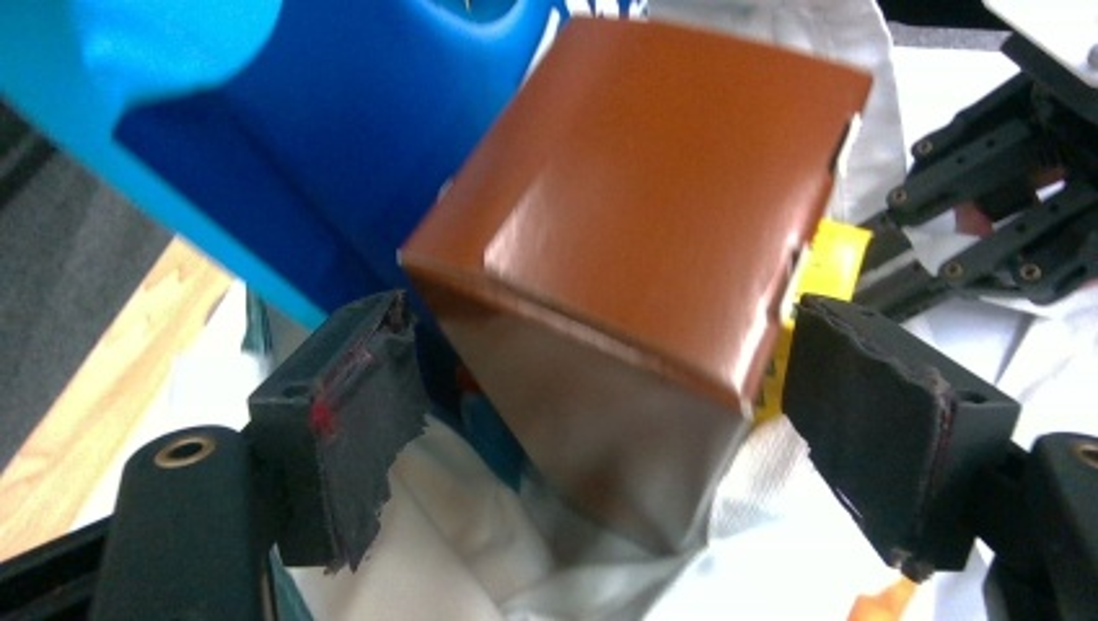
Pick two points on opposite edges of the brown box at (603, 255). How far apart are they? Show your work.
Physical span ≈ 5.2 cm
Edges: (441, 198), (780, 318)
Apparent span = √((780 − 441)² + (318 − 198)²) = 360 px
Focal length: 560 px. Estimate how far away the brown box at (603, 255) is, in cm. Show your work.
Depth = focal length × physical span / apparent span = 560 × 5.2 / 360 = 8.1 cm
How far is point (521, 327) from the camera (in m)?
0.082
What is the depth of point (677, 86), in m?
0.090
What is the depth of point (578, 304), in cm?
7.5
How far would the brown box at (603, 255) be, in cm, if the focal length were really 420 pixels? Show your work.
Depth = focal length × physical span / apparent span = 420 × 5.2 / 360 = 6.1 cm
